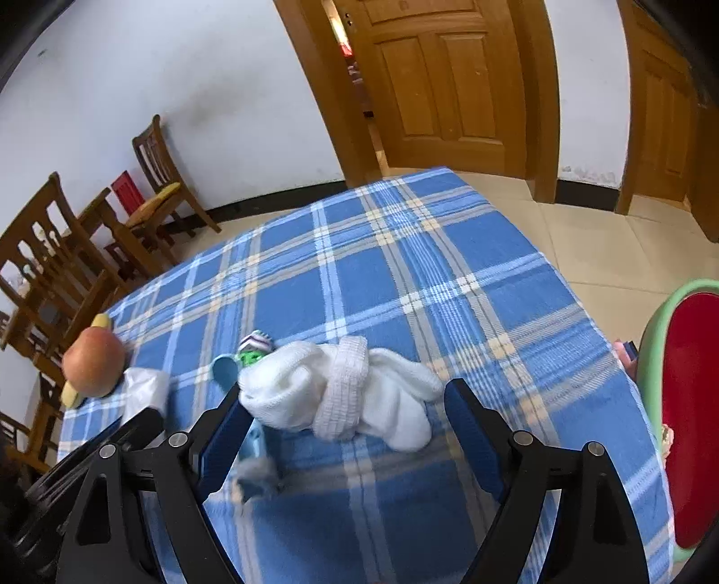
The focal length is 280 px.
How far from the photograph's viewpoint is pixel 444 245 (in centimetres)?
18.4

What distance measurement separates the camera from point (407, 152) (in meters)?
1.311

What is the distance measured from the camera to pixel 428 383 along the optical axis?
0.115 meters

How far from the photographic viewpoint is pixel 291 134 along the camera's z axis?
108.8 centimetres

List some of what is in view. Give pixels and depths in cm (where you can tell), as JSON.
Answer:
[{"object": "green-rimmed red bin", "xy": [651, 341]}, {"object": "bag", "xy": [143, 391], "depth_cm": 14.2}]

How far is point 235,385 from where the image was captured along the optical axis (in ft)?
0.335

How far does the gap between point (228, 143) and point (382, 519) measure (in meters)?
1.604

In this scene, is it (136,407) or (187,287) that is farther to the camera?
(187,287)

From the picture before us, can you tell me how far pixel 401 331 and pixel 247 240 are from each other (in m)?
0.193

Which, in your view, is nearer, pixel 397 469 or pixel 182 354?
pixel 397 469

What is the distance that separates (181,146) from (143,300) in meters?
1.544

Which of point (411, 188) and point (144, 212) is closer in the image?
point (411, 188)

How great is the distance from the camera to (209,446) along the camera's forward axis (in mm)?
68

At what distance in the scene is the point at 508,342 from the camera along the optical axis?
0.126 m

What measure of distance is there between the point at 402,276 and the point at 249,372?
114mm

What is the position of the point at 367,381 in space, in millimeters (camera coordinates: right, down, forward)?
(6, 30, 110)

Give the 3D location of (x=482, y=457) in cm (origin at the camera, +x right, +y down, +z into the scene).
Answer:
(3.9, 4.6, 6.9)

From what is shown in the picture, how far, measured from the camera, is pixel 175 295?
0.251 m
